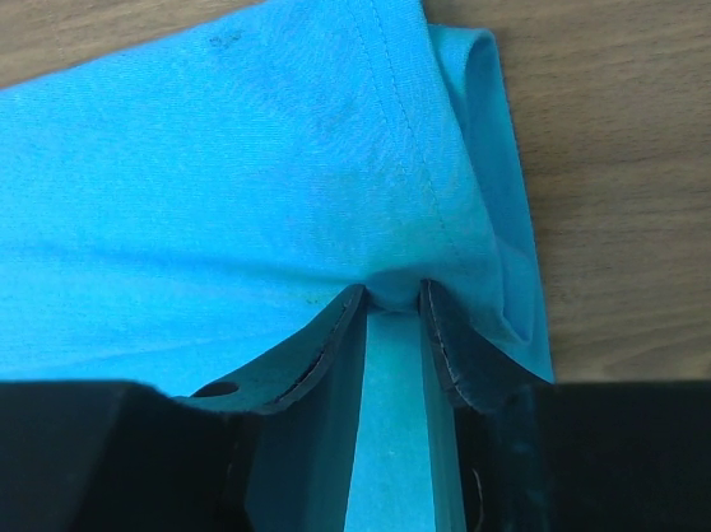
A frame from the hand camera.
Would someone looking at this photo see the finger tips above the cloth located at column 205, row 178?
no
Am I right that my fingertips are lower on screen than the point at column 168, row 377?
no
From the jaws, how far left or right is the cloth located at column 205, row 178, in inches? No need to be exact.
left: 2 inches
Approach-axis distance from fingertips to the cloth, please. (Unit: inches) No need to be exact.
about 1 inch
